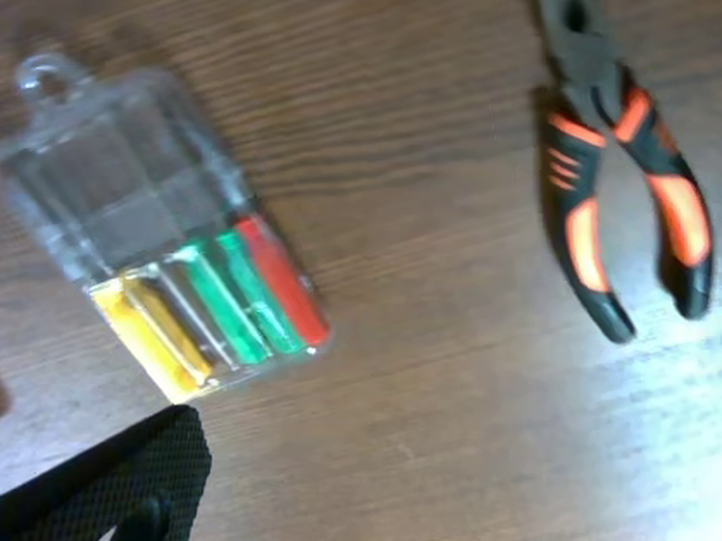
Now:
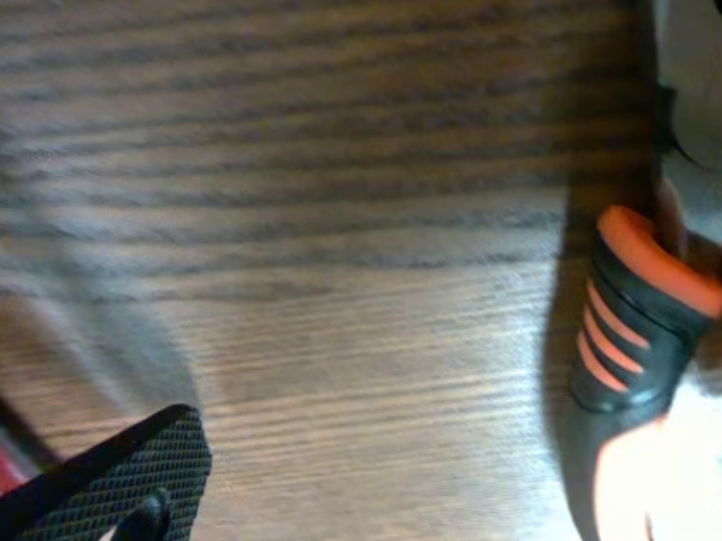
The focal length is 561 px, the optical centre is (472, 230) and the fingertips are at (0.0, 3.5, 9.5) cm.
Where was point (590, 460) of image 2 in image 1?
[566, 231]
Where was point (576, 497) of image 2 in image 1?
[565, 263]
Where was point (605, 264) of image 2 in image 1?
[553, 133]
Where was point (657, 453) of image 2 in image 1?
[597, 223]
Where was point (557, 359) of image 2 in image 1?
[547, 198]
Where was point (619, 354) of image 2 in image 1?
[566, 170]
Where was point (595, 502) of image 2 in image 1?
[574, 255]
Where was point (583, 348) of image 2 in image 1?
[554, 179]
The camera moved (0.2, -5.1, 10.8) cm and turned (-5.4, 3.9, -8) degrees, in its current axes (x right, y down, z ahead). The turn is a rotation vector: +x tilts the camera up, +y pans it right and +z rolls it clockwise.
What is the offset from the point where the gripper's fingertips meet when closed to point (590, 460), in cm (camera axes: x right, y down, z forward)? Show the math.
Same point in image 1: (566, 231)
Lens distortion: small
With the camera's turn undone = (566, 231) rotated by (5.4, -3.9, 8) degrees = (530, 189)
Disparity in y = 189 − 460 = -271 px
Pixels from centre = 189 − 230 = -41 px
Depth = (focal length × move down − pixels from centre × move ahead) ÷ disparity = (561 × (-5.1) − (-41) × 10.8) ÷ (-271) = (-2861.1 − (-442.8)) ÷ (-271) = -2418.3 ÷ (-271) = 8.9 cm
Right of the camera = (x − centre x) × depth ÷ focal length = (590 − 472) × 8.9 ÷ 561 = 1.9 cm
Down from the camera = (y − centre y) × depth ÷ focal length = (460 − 230) × 8.9 ÷ 561 = 3.6 cm
From the fingertips = (right, down, depth) − fingertips = (1.9, 3.6, 8.9) − (0.0, 3.5, 9.5) = (1.9, 0.1, -0.6) cm
Is that point where the fingertips would close? yes
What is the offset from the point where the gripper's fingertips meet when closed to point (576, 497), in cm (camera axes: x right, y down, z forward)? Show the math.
Same point in image 1: (565, 263)
Lens distortion: small
With the camera's turn undone = (565, 263) rotated by (5.4, -3.9, 8) degrees = (524, 220)
Disparity in y = 220 − 497 = -277 px
Pixels from centre = 220 − 230 = -10 px
Depth = (focal length × move down − pixels from centre × move ahead) ÷ disparity = (561 × (-5.1) − (-10) × 10.8) ÷ (-277) = (-2861.1 − (-108)) ÷ (-277) = -2753.1 ÷ (-277) = 9.9 cm
Right of the camera = (x − centre x) × depth ÷ focal length = (576 − 472) × 9.9 ÷ 561 = 1.8 cm
Down from the camera = (y − centre y) × depth ÷ focal length = (497 − 230) × 9.9 ÷ 561 = 4.7 cm
From the fingertips = (right, down, depth) − fingertips = (1.8, 4.7, 9.9) − (0.0, 3.5, 9.5) = (1.8, 1.2, 0.4) cm
Is that point where the fingertips would close? maybe
